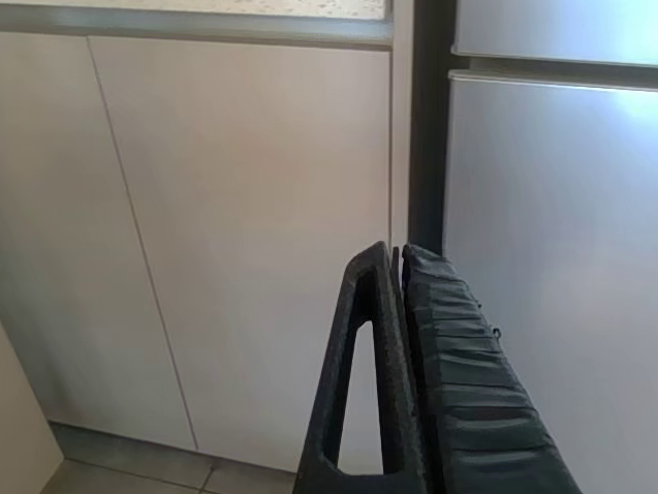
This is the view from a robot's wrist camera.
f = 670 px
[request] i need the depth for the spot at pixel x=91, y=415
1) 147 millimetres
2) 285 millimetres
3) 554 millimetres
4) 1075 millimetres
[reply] 4)
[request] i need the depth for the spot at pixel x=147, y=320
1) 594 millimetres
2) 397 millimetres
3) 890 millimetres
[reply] 3)
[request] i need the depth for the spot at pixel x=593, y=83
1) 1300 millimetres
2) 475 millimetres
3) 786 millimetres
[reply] 2)
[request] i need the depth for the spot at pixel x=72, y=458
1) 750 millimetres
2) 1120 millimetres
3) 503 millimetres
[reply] 2)
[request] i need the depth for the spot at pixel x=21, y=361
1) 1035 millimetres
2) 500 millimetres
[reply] 1)
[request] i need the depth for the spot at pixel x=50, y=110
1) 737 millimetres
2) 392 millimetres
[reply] 1)
